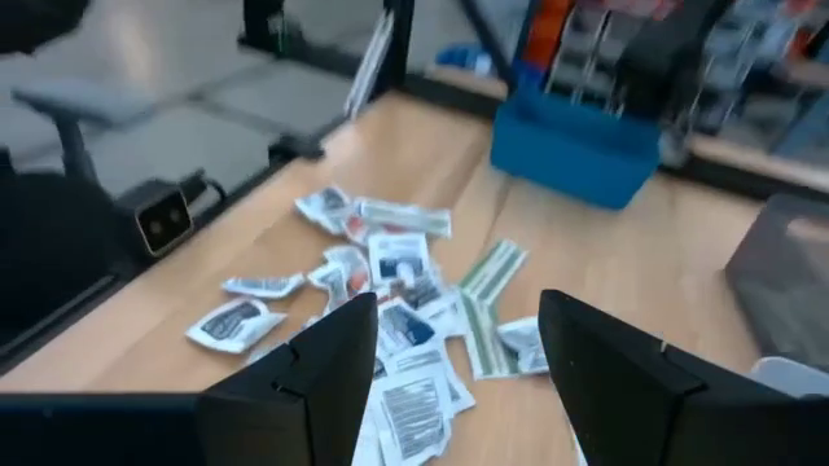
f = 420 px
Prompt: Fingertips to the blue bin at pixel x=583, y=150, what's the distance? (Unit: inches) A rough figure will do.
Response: Close to 16 inches.

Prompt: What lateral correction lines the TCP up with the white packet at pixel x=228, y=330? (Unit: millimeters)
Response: Maybe 141 millimeters to the left.

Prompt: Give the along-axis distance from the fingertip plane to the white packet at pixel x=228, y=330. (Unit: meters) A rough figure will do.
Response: Something like 0.15 meters.

